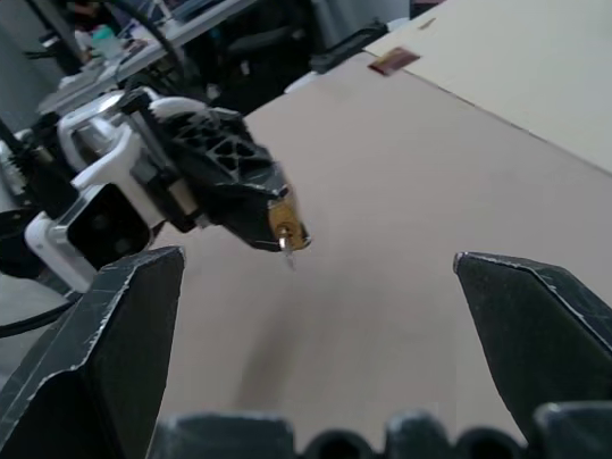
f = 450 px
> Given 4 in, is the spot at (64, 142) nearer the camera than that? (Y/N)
N
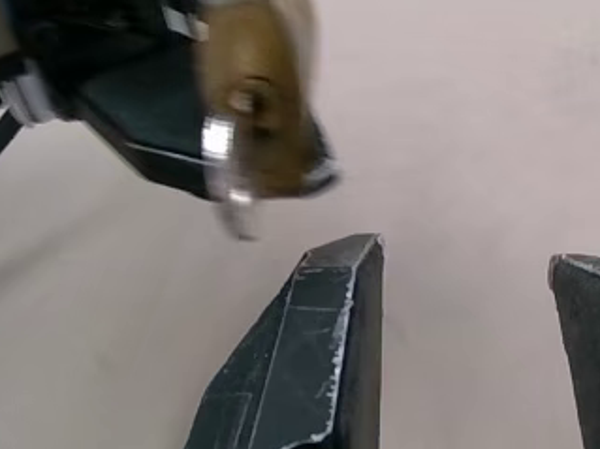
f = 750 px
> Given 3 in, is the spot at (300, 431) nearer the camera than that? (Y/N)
Y
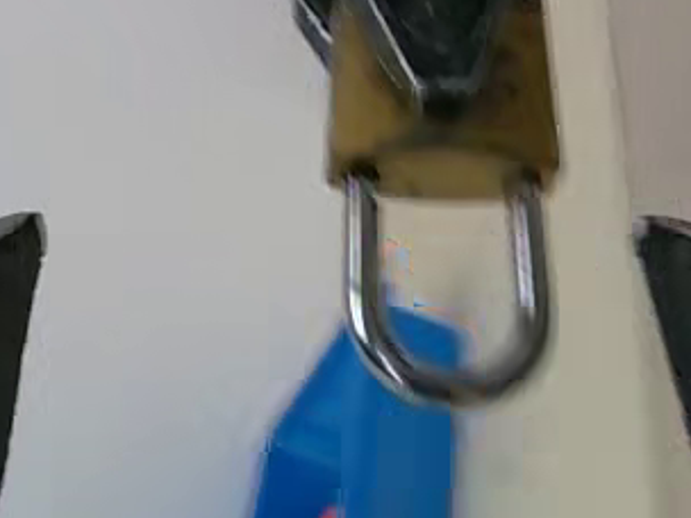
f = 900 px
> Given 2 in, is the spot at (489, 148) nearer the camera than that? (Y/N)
N
